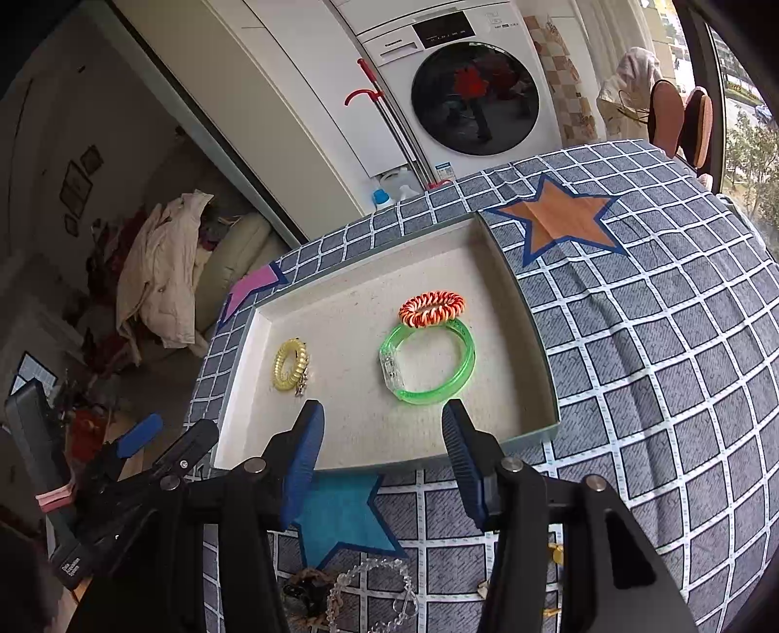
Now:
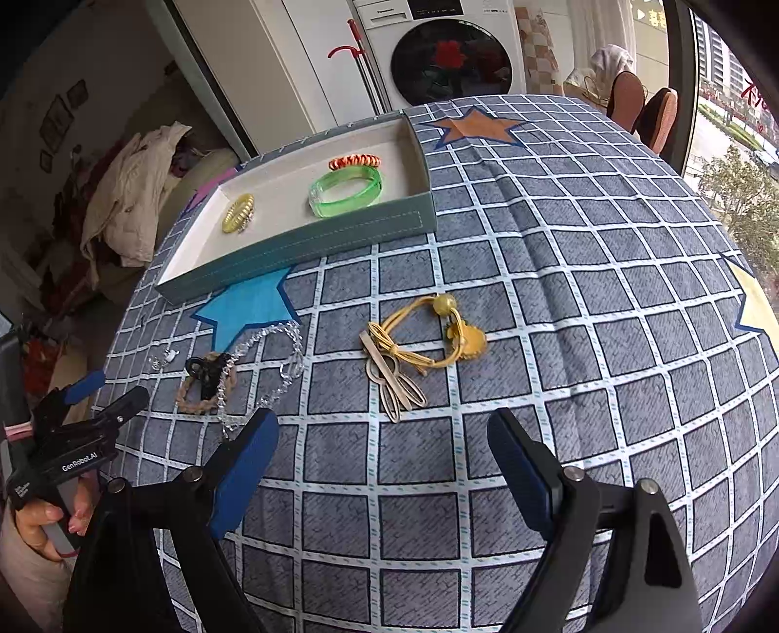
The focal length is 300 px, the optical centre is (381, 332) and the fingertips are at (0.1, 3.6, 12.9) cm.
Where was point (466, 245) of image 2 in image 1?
[588, 463]
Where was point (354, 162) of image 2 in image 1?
[436, 321]
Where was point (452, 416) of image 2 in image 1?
out of view
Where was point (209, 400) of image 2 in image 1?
[317, 618]
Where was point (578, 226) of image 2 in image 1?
[697, 405]
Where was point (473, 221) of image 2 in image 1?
[594, 419]
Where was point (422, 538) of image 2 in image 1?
out of view
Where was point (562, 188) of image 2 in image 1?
[680, 335]
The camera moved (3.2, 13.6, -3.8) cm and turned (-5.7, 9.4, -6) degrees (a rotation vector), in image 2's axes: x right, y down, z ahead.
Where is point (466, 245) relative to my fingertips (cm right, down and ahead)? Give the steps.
Same point in image 1: (588, 463)
Lens distortion: too large to triangulate
Depth by eye ~ 19.9 cm
Right of the camera ~ 6.0 cm
Down from the camera ~ -6.1 cm
From the fingertips = (right, down, depth) - fingertips = (6.0, -6.1, 19.9) - (0.1, 3.6, 12.9) = (5.9, -9.7, 7.0) cm
Is that point where the fingertips would close? no
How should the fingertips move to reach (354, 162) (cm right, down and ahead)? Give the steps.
Same point in image 1: (436, 321)
Lens distortion: too large to triangulate
Depth by eye ~ 25.7 cm
Right of the camera ~ -2.6 cm
Down from the camera ~ -16.5 cm
From the fingertips = (right, down, depth) - fingertips = (-2.6, -16.5, 25.7) - (0.1, 3.6, 12.9) = (-2.7, -20.1, 12.8) cm
Is that point where the fingertips would close? no
